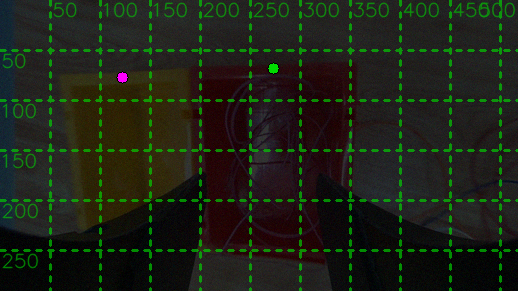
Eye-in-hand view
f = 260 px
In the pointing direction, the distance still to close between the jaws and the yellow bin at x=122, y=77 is 0.095 m.
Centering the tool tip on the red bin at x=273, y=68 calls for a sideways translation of 0.007 m to the right.
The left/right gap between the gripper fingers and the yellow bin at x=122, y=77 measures 0.113 m to the left.
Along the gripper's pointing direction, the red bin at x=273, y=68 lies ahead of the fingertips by 0.079 m.
